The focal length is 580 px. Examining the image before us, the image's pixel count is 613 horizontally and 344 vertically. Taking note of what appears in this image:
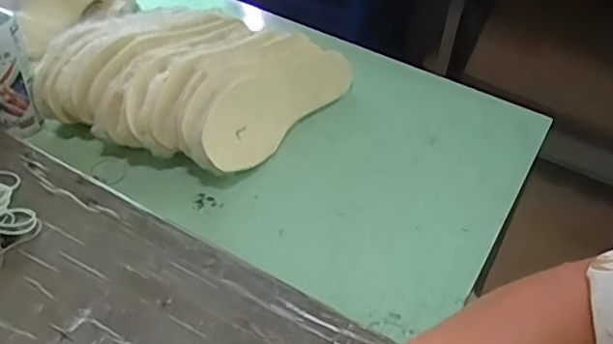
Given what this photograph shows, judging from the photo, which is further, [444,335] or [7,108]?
[7,108]

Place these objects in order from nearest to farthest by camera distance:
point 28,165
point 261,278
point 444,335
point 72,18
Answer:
point 444,335 → point 261,278 → point 28,165 → point 72,18

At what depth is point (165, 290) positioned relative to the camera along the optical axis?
1.738 ft

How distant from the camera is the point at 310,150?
0.738m

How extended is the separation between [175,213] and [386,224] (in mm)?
240

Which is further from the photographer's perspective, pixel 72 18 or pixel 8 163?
pixel 72 18

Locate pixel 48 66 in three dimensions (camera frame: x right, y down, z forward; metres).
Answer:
(-0.312, -0.128, 0.708)

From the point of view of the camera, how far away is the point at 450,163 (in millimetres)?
752

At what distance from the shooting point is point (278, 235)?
646 millimetres

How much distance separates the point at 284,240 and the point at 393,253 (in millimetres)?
119

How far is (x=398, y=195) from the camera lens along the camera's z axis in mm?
708

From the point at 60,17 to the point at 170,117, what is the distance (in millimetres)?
319

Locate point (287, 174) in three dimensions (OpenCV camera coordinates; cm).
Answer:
(-2.3, 0.3, 71.1)

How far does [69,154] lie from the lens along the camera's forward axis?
2.394 feet

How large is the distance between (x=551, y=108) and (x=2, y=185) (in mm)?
1432

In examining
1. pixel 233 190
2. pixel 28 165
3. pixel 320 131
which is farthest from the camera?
pixel 320 131

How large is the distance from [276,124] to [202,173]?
0.123 m

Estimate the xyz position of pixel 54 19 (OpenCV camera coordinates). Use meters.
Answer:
(-0.366, -0.221, 0.850)

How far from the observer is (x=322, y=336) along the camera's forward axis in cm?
50.1

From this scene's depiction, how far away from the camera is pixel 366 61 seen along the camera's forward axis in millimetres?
886

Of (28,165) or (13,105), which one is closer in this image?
(28,165)

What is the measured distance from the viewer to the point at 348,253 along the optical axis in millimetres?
635

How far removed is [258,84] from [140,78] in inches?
5.69
